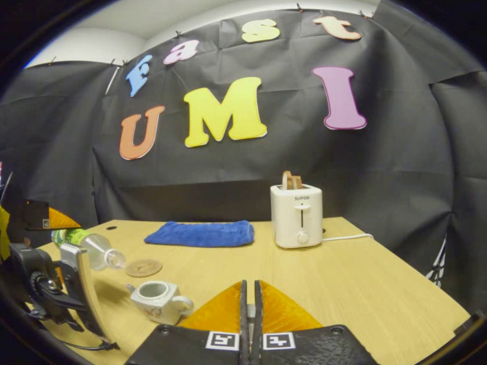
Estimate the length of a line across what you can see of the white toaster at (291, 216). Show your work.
True size ≈ 12.7 cm
Edge pixels: (271, 217), (321, 215)
Size in pixels = √((321 − 271)² + (217 − 215)²) = 50 px
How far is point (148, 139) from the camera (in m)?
0.774
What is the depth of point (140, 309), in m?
0.169
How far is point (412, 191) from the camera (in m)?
0.507
